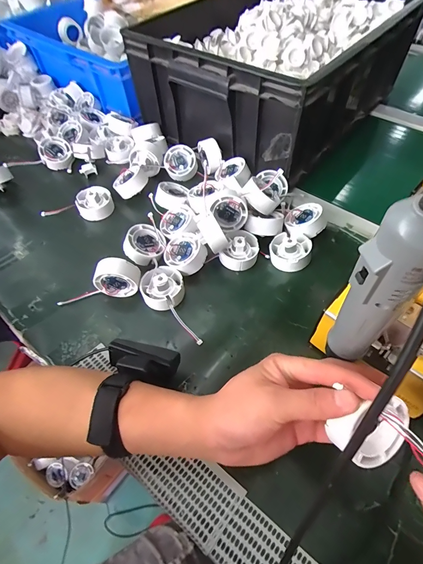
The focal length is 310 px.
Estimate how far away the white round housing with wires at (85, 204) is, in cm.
50.2
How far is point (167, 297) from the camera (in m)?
0.371
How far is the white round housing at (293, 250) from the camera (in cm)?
42.3
